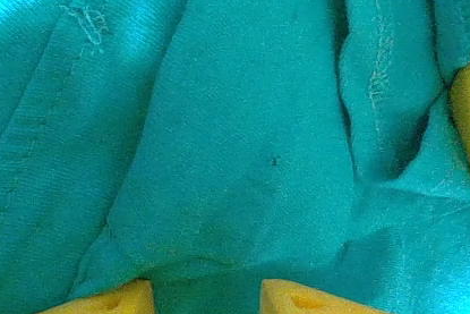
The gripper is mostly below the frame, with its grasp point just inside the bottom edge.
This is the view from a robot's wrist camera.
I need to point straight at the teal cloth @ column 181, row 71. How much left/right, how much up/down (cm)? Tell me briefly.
About 0.4 centimetres to the left and 4.9 centimetres up.
